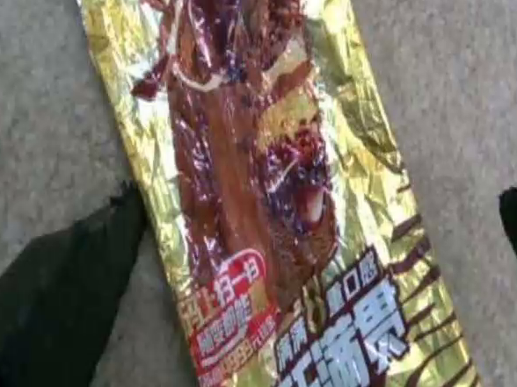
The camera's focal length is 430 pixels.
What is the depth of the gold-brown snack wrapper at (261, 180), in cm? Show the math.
True size ≈ 7.0 cm
Edge pixels: (152, 217), (392, 136)
Size in pixels = √((392 - 152)² + (217 - 136)²) = 253 px
Depth = focal length × true size / size in pixels = 430 × 7.0 / 253 = 11.9 cm
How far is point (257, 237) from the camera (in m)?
0.12
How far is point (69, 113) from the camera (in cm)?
11.2
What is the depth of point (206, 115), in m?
0.12
